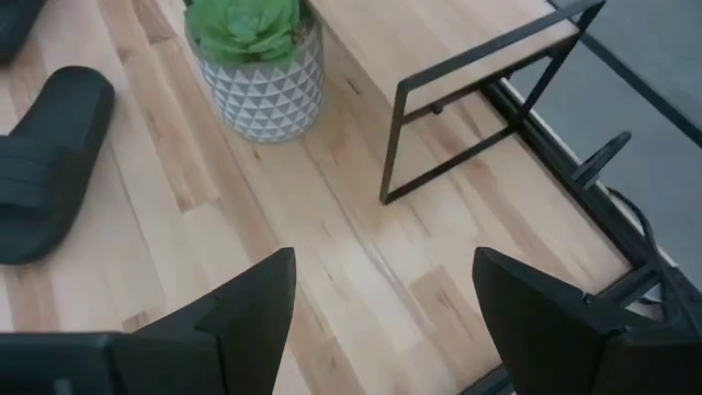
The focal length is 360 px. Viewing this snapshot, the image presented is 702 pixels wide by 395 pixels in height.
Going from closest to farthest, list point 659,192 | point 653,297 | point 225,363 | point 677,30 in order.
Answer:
point 225,363, point 653,297, point 659,192, point 677,30

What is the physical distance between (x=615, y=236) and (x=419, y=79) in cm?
30.9

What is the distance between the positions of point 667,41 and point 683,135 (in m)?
0.570

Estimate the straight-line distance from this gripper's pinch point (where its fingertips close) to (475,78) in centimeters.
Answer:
23.7

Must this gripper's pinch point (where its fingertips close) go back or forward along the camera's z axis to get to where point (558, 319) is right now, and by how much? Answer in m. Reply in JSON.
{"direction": "back", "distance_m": 0.040}

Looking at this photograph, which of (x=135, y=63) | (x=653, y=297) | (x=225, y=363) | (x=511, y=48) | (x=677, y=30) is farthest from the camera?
(x=677, y=30)

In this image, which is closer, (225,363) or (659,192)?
(225,363)

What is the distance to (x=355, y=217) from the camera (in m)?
0.400

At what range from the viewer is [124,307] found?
13.80 inches

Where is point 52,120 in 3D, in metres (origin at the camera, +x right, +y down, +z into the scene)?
(-0.336, -0.089, 0.394)

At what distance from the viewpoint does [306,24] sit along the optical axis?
1.072 ft

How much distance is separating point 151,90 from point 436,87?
374 millimetres

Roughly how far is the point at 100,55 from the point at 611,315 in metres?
0.612

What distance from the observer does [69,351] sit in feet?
0.117

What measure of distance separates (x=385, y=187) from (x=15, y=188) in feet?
1.182

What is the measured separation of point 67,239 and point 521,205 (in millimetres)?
502

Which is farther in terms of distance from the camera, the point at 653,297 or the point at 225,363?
the point at 653,297

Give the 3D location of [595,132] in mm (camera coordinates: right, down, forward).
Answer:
(1022, -286, 1493)

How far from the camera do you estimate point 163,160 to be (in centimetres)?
41.9

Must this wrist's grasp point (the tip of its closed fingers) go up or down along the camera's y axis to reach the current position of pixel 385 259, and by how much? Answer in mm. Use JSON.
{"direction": "down", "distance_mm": 45}

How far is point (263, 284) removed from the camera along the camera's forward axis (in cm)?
7.8

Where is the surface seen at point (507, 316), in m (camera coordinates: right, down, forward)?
(0.038, 0.029, 0.087)

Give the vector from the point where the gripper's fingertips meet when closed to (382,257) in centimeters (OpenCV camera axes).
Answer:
(2.1, 4.3, 27.3)

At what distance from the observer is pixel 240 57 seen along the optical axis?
0.311m

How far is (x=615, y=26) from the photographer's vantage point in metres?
1.763

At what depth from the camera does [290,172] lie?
0.419 metres

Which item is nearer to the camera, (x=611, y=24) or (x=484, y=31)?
(x=484, y=31)
